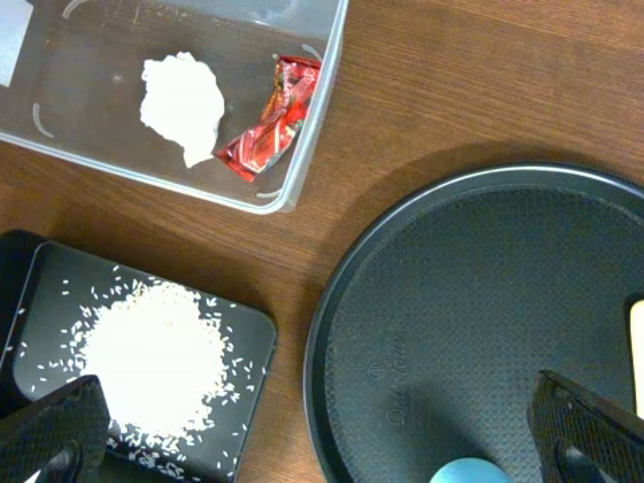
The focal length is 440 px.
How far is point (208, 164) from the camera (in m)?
0.410
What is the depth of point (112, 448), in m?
0.400
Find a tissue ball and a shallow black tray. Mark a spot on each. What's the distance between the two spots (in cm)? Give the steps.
Tissue ball: pixel (183, 105), depth ≈ 38.8 cm
Shallow black tray: pixel (14, 262), depth ≈ 40.7 cm
Gap in the image plane ≈ 21.8 cm
Depth gap = 40.7 - 38.8 = 1.9 cm
Total distance = sqrt(gap in the image plane^2 + depth gap^2) = sqrt(21.8^2 + 1.9^2) = 21.9 cm
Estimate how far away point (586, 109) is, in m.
0.375
